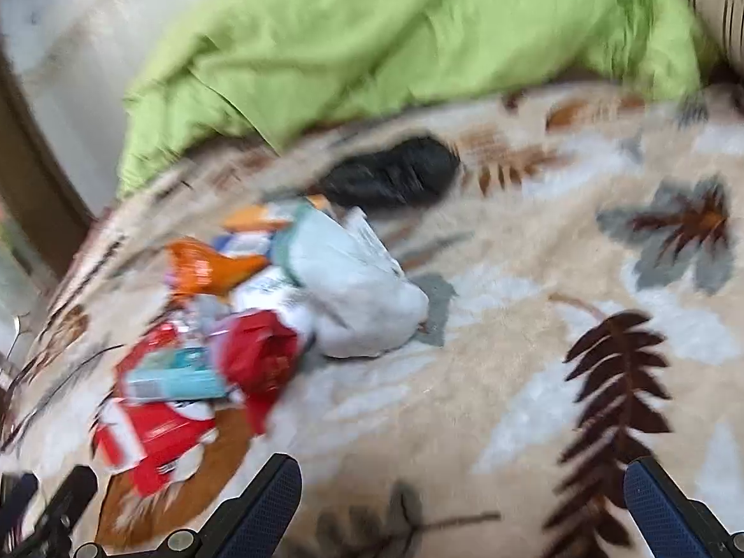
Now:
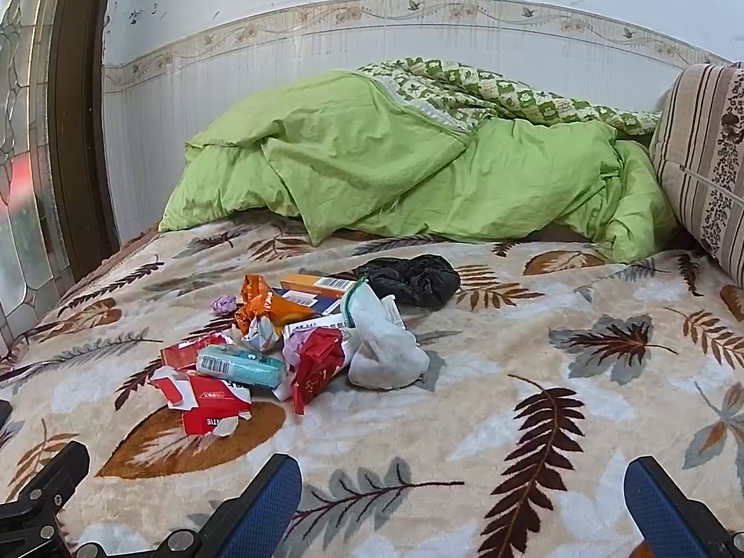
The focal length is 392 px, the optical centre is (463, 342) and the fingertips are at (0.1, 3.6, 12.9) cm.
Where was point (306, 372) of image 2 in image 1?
[250, 376]
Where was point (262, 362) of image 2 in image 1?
[200, 368]
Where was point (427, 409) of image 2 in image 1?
[437, 380]
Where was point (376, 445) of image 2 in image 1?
[370, 460]
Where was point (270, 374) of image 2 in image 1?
[213, 381]
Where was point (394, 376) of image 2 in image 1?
[379, 341]
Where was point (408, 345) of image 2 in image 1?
[390, 290]
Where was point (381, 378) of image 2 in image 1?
[361, 347]
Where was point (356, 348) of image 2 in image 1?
[317, 310]
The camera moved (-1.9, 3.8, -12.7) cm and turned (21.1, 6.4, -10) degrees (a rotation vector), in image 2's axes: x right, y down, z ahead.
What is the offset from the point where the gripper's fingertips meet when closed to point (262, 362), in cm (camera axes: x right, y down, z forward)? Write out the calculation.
In image 1: (200, 368)
Lens distortion: too large to triangulate
Depth by eye ~ 30.0 cm
Right of the camera ~ -17.0 cm
Down from the camera ~ 1.7 cm
From the fingertips = (right, down, depth) - fingertips = (-17.0, 1.7, 30.0) - (0.1, 3.6, 12.9) = (-17.1, -1.9, 17.1) cm
Between the fingers? no
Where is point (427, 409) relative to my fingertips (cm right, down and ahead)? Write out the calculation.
In image 1: (437, 380)
Lens distortion: small
With the camera's turn undone = (437, 380) rotated by (-21.1, -6.4, 10) degrees = (366, 530)
Shift in y = 530 - 409 = 121 px
Pixels from centre = 530 - 342 = 188 px
Depth = (focal length * move down - pixels from centre * move ahead) / shift = (392 * 3.8 - 188 * (-12.7)) / 121 = (1489.6 - (-2387.6)) / 121 = 3877.2 / 121 = 32.0 cm
Right of the camera = (x - centre x) * depth / focal length = (427 - 463) * 32.0 / 392 = -2.9 cm
Down from the camera = (y - centre y) * depth / focal length = (409 - 342) * 32.0 / 392 = 5.5 cm
From the fingertips = (right, down, depth) - fingertips = (-2.9, 5.5, 32.0) - (0.1, 3.6, 12.9) = (-3.0, 1.9, 19.1) cm
Between the fingers? no
